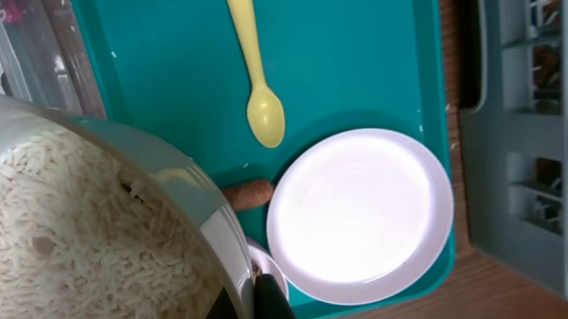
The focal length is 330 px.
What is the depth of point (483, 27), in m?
0.27
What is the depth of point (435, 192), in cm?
32.4
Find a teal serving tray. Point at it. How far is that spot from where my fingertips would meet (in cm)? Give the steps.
Where the fingertips would meet: pixel (248, 287), depth ≈ 9.5 cm
Teal serving tray: pixel (350, 40), depth ≈ 29.6 cm
Forward = object depth - fingertip depth = 29.6 - 9.5 = 20.1 cm
Right of the fingertips ≈ 9.0 cm
Down from the fingertips ≈ -15.3 cm
Total distance = √(forward² + right² + down²) = √(20.1² + 9.0² + (-15.3)²) = 26.8 cm
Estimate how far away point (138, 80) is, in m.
0.30
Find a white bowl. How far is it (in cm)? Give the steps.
Location: (359, 219)
Edges: (282, 268), (439, 163)
Size in pixels = √((439 - 282)² + (268 - 163)²) = 189 px
Physical size ≈ 18.6 cm
Distance from the camera = focal length × physical size / size in pixels = 330 × 18.6 / 189 = 32.5 cm
